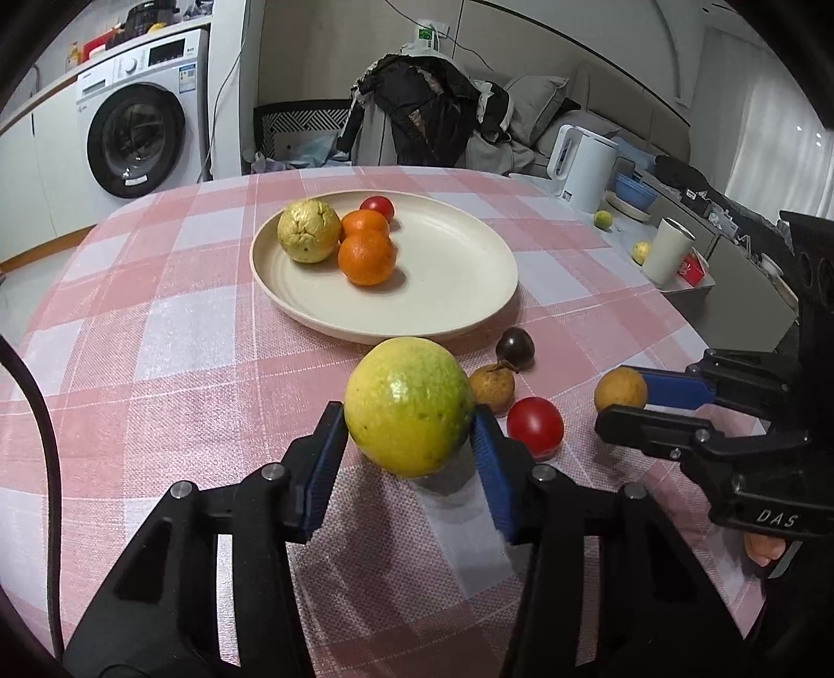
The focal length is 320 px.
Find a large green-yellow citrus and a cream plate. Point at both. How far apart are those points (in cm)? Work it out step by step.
Large green-yellow citrus: at (409, 406), depth ≈ 9.9 cm
Cream plate: at (459, 292), depth ≈ 23.1 cm
Offset in the image plane ≈ 6.2 cm
Depth offset = 23.1 - 9.9 = 13.2 cm
Total distance = √(offset in the image plane² + depth offset²) = √(6.2² + 13.2²) = 14.6 cm
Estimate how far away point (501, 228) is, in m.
0.334
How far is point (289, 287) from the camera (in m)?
0.211
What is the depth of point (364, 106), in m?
0.916
